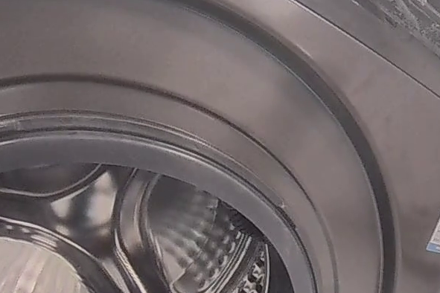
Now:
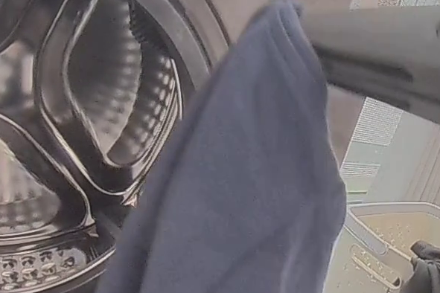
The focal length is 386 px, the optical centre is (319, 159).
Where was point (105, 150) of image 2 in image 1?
[172, 281]
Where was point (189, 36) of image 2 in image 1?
[295, 248]
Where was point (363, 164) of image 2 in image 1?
hidden
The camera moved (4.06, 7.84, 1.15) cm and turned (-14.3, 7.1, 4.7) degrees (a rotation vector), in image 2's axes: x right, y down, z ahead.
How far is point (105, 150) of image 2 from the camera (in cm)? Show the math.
In image 1: (172, 281)
Lens distortion: too large to triangulate
Depth by eye ≈ 52.6 cm
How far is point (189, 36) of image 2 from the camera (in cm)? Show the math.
In image 1: (295, 248)
Lens distortion: too large to triangulate
Depth by eye ≈ 23.8 cm
